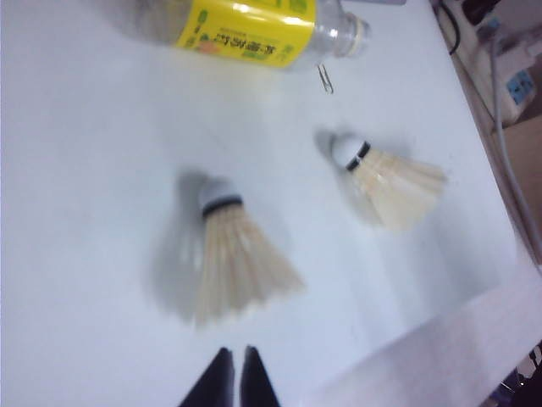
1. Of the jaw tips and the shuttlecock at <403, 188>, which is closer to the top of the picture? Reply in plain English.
The shuttlecock at <403, 188> is closer to the top edge than the jaw tips.
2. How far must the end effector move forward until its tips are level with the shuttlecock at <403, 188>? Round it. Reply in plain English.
Looking down the gripper's axis, the fingertips are behind the shuttlecock at <403, 188> by 20 cm.
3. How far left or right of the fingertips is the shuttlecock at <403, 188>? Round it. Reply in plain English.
I need to move sideways to line up with the shuttlecock at <403, 188>, and the move is 10 cm to the right.
